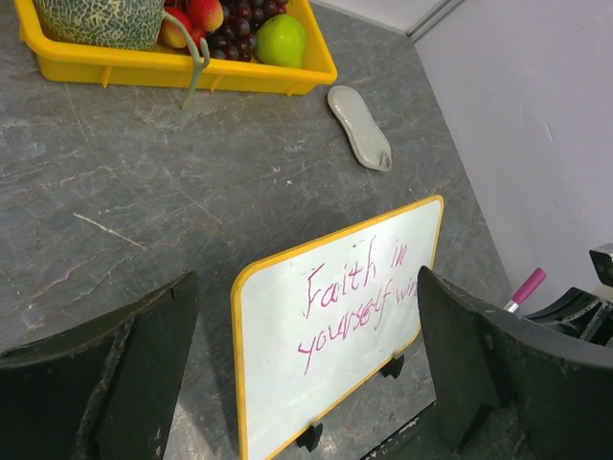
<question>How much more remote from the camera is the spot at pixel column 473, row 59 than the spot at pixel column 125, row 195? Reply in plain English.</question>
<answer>Something like 44.7 cm.</answer>
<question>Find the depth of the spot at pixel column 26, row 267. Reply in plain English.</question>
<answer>Looks like 30.5 cm.</answer>
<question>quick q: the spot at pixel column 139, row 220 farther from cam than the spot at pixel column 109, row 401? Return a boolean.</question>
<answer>true</answer>
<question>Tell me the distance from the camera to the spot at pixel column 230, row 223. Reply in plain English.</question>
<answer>About 43.3 cm.</answer>
